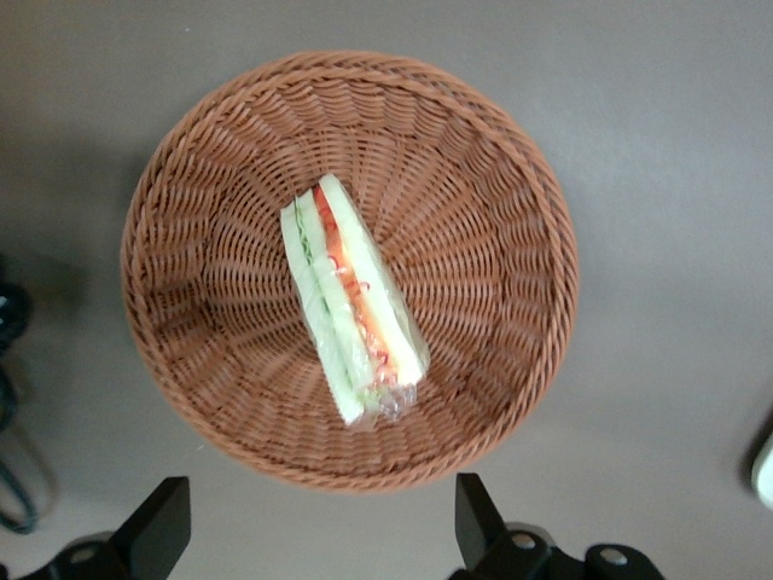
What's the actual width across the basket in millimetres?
288
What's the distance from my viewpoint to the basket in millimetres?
313
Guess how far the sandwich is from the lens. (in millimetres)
259
